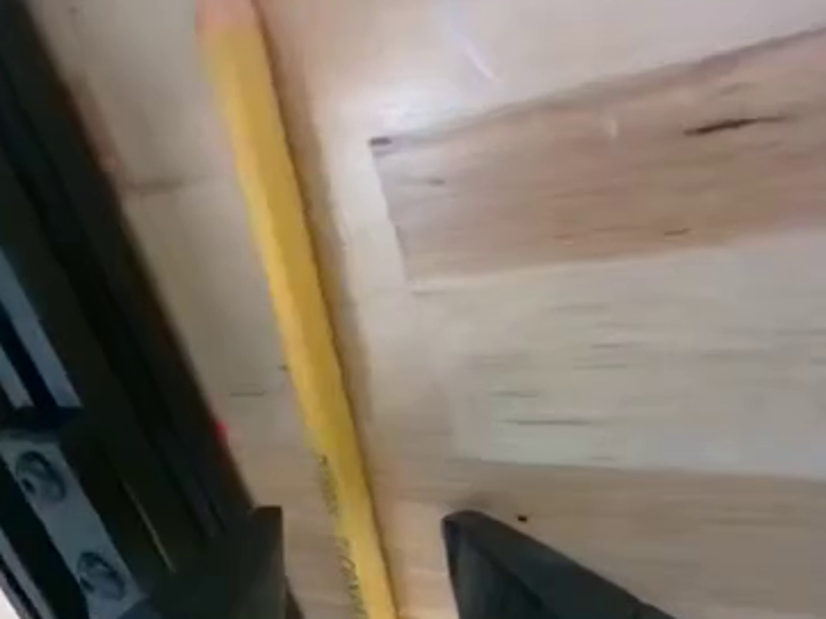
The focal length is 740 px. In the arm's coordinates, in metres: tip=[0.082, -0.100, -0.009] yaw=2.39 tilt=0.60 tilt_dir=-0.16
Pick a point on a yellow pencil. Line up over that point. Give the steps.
Yellow pencil: pixel (231, 33)
Where the gripper would land: (405, 489)
Offset right in the picture ≈ -0.028 m
Offset up in the picture ≈ 0.064 m
Picture right, in the arm's axes = (cos(yaw), sin(yaw)) = (cos(2.39), sin(2.39)) = (-0.731, 0.683)
Picture up, in the arm's axes = (-sin(yaw), cos(yaw)) = (-0.683, -0.731)
Move = offset right × picture right + offset up × picture up = -0.028 × (-0.731, 0.683) + 0.064 × (-0.683, -0.731) = (-0.023, -0.066) m
Target = tip + move = (0.082, -0.100) + (-0.023, -0.066) = (0.059, -0.166) m
Length of the move = √((-0.023)² + (-0.066)²) = 0.070 m
Already lined up (within 0.02 m)? 0.070 ≥ 0.02, so no
